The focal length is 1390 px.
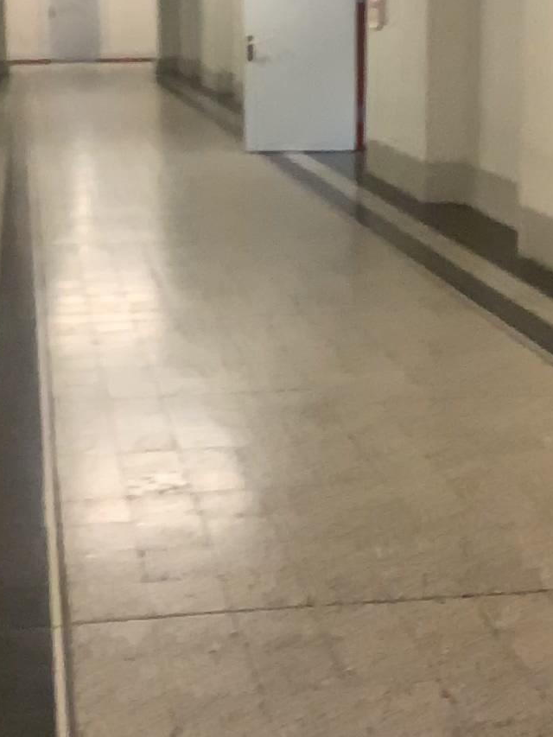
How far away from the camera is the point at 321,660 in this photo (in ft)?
10.6

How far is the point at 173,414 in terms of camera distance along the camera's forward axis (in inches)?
190

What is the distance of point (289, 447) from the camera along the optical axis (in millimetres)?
4577

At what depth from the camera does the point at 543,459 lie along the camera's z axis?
449cm

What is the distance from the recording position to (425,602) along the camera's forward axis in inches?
139

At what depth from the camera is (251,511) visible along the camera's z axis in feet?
13.3

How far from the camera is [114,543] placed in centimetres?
384
